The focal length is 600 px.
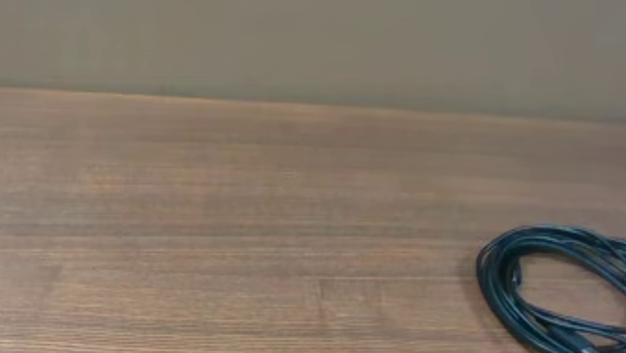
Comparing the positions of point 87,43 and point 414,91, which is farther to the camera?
point 414,91

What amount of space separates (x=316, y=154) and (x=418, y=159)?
3.62 inches

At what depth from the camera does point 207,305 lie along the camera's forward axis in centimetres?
35.4

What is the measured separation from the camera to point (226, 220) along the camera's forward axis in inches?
17.04

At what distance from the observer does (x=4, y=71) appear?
1.917 feet

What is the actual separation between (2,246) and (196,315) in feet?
0.462

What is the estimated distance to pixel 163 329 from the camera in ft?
1.090

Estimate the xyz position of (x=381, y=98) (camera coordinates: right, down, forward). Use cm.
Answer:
(7.1, -8.3, 65.5)

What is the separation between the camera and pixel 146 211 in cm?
42.8

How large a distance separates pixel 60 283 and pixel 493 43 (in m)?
0.488

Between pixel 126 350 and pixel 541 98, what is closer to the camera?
pixel 126 350

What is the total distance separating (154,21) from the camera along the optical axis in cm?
58.1

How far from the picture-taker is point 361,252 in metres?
0.422

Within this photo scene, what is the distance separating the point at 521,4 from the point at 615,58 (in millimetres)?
127

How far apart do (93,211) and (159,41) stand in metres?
0.238

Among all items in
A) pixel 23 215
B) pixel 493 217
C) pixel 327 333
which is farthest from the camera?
pixel 493 217

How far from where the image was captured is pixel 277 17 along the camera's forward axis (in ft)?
1.952

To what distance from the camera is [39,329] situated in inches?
12.45

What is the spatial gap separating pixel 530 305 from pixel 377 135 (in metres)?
0.244

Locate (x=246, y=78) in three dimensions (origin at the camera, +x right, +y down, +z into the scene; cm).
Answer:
(-7.1, -10.3, 62.4)

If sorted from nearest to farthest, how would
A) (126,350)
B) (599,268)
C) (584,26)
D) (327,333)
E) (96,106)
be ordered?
(126,350) → (327,333) → (599,268) → (96,106) → (584,26)

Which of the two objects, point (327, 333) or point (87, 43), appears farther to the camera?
point (87, 43)

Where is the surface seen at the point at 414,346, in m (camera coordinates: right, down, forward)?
(0.057, 0.097, 0.352)
